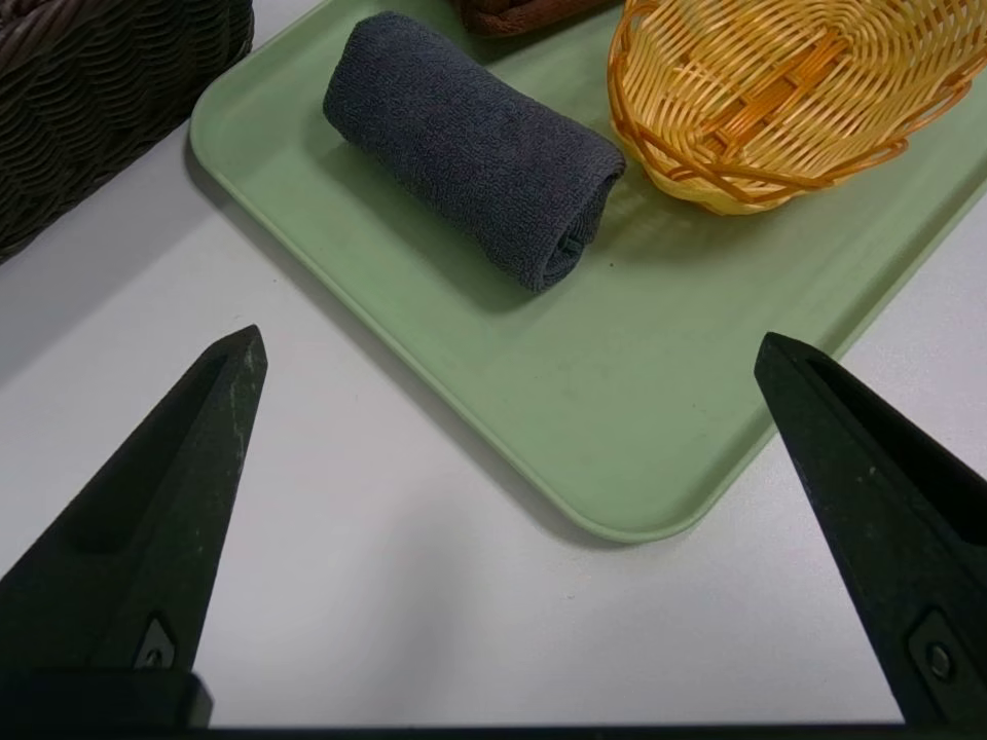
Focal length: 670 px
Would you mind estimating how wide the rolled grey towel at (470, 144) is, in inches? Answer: 2.0
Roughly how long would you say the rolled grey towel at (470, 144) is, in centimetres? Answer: 11.8
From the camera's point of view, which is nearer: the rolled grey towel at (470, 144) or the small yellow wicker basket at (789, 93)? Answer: rolled grey towel
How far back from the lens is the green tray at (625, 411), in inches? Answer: 9.6
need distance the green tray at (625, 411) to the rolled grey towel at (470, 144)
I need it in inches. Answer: 4.4
